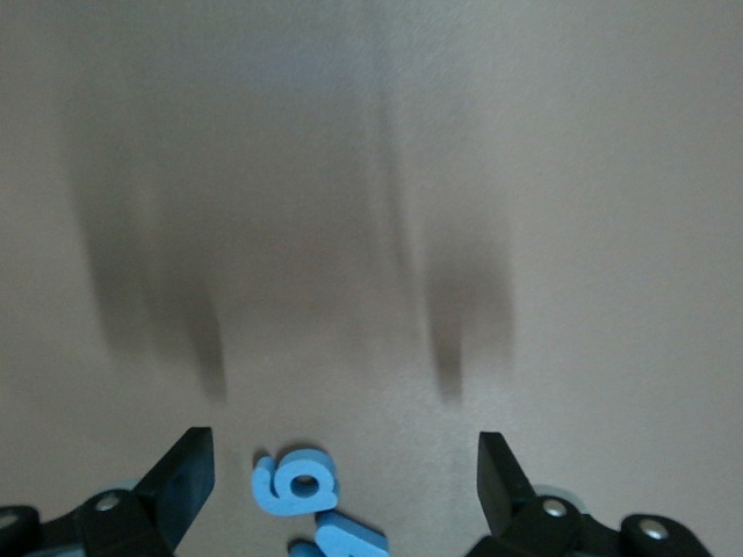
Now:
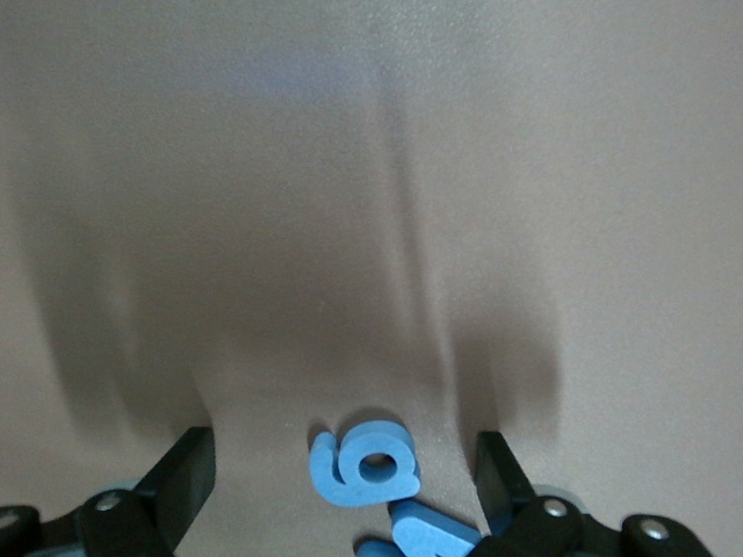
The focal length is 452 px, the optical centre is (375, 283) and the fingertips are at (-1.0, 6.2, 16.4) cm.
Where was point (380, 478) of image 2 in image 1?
[307, 494]
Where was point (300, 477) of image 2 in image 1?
[246, 491]
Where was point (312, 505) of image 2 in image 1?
[255, 513]
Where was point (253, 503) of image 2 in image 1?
[208, 510]
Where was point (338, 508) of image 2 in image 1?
[274, 517]
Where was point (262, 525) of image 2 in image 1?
[215, 527]
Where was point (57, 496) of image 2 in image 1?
[57, 495]
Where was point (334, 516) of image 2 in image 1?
[272, 523]
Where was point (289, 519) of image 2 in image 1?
[237, 523]
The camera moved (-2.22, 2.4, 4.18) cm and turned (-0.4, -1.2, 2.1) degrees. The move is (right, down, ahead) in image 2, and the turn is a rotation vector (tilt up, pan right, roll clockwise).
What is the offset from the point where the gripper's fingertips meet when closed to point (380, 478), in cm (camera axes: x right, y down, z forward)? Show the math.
In image 1: (307, 494)
Lens distortion: small
With the camera's turn undone = (307, 494) rotated by (0.4, 1.2, -2.1) degrees = (325, 492)
Disparity in x = 325 − 380 = -55 px
Pixels from centre = 325 − 375 = -50 px
Depth = (focal length × move right − pixels from centre × move ahead) / disparity = (452 × (-2.22) − (-50) × 4.18) / (-55) = (-1003.44 − (-209)) / (-55) = -794.44 / (-55) = 14.4 cm
Right of the camera = (x − centre x) × depth / focal length = (380 − 375) × 14.4 / 452 = 0.2 cm
Down from the camera = (y − centre y) × depth / focal length = (478 − 283) × 14.4 / 452 = 6.2 cm
Offset = (right, down, depth) − fingertips = (0.2, 6.2, 14.4) − (-1.0, 6.2, 16.4) = (1.2, 0.0, -2.0) cm
Would the fingertips close on that exact spot? yes
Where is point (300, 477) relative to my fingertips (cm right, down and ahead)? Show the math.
In image 1: (246, 491)
Lens distortion: small
With the camera's turn undone = (246, 491) rotated by (0.4, 1.2, -2.1) degrees = (264, 490)
Disparity in x = 264 − 300 = -36 px
Pixels from centre = 264 − 375 = -111 px
Depth = (focal length × move right − pixels from centre × move ahead) / disparity = (452 × (-2.22) − (-111) × 4.18) / (-36) = (-1003.44 − (-463.98)) / (-36) = -539.46 / (-36) = 15.0 cm
Right of the camera = (x − centre x) × depth / focal length = (300 − 375) × 15.0 / 452 = -2.5 cm
Down from the camera = (y − centre y) × depth / focal length = (477 − 283) × 15.0 / 452 = 6.4 cm
Offset = (right, down, depth) − fingertips = (-2.5, 6.4, 15.0) − (-1.0, 6.2, 16.4) = (-1.5, 0.2, -1.4) cm
Would the fingertips close on that exact spot? yes
